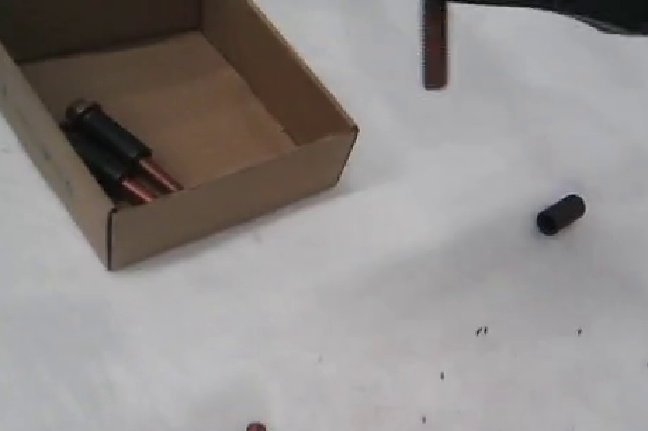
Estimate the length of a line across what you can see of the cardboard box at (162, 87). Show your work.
Physical size: about 15.5 cm
Edge pixels: (22, 141), (285, 41)
Size in the image = sqrt((285 - 22)^2 + (141 - 41)^2) = 281 px
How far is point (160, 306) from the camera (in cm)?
35.2
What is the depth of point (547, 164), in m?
0.51
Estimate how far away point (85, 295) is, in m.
0.34
